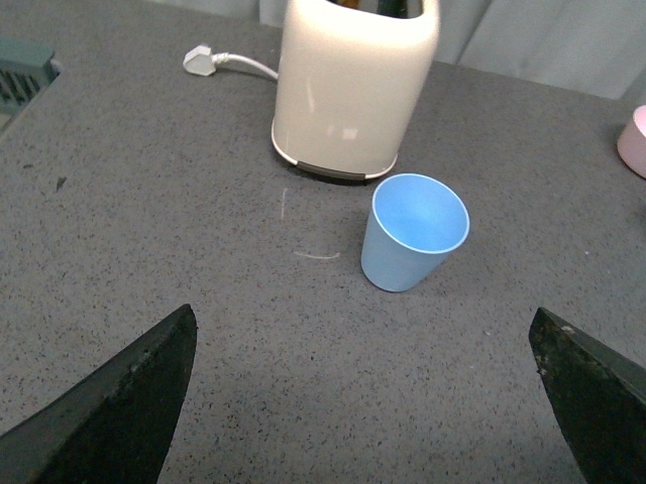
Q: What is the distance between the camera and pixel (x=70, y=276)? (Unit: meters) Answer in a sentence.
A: The camera sees pixel (x=70, y=276) at a depth of 0.320 meters.
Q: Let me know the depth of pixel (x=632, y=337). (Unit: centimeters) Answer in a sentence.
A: The estimated depth of pixel (x=632, y=337) from the camera is 36.8 centimeters.
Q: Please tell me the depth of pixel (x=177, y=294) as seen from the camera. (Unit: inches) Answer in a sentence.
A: Along the camera's viewing axis, pixel (x=177, y=294) is 12.9 inches out.
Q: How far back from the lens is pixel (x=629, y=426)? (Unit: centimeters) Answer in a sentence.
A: From where the picture was taken, pixel (x=629, y=426) is about 7.1 centimeters away.
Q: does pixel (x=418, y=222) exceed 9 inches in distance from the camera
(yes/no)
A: yes
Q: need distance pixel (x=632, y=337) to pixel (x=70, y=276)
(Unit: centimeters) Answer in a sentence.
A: Measured in 3D, the distance from pixel (x=632, y=337) to pixel (x=70, y=276) is 49.4 centimeters.
